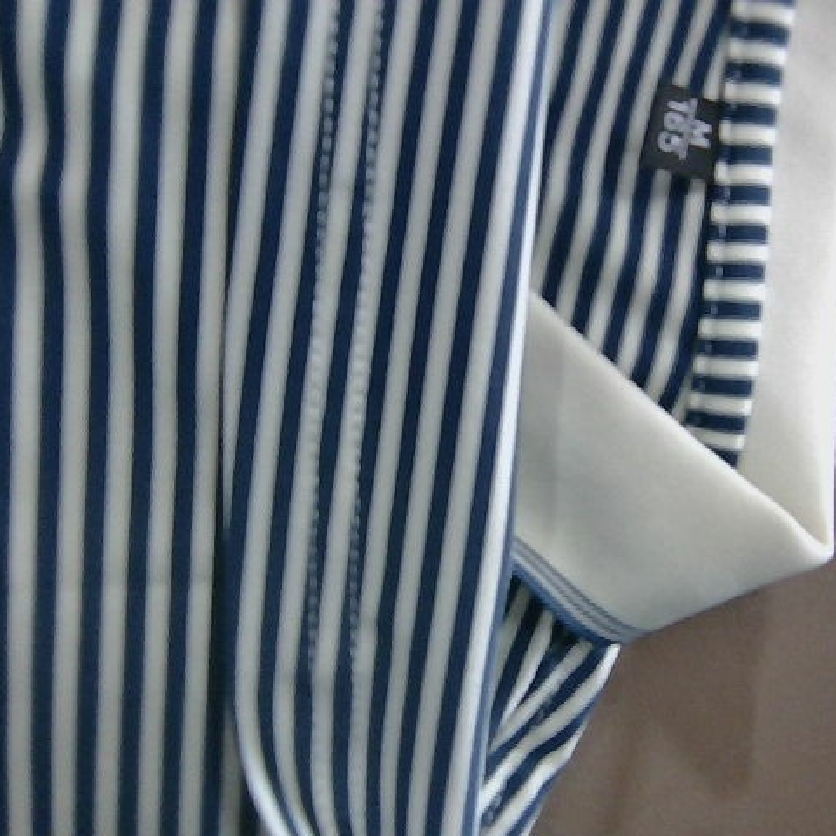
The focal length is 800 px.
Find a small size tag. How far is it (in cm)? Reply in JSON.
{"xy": [678, 147], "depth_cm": 13.7}
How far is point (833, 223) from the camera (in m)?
0.145
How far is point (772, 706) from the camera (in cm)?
16.2
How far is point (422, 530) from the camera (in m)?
0.125
